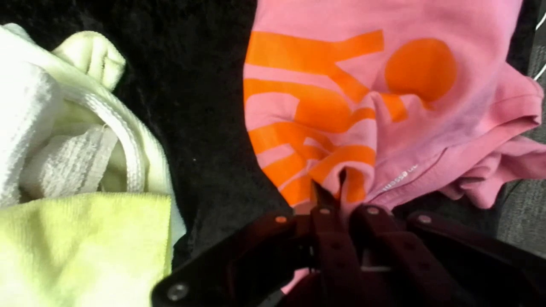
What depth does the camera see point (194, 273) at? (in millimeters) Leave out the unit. 91
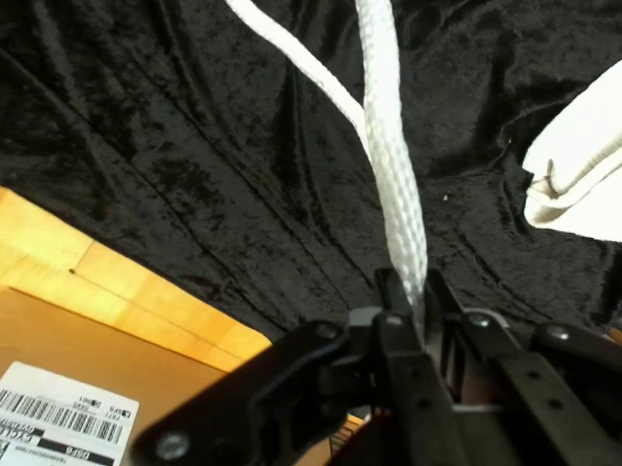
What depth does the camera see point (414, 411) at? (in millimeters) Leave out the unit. 85
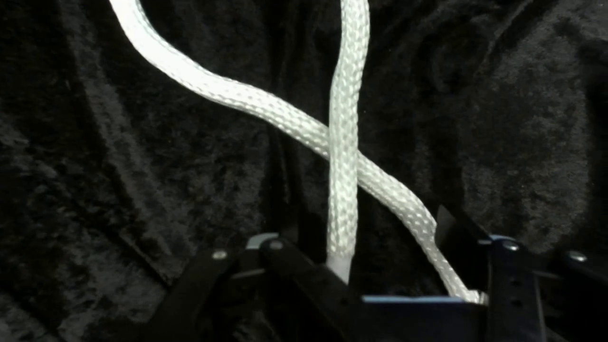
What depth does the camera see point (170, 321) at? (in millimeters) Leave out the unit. 85
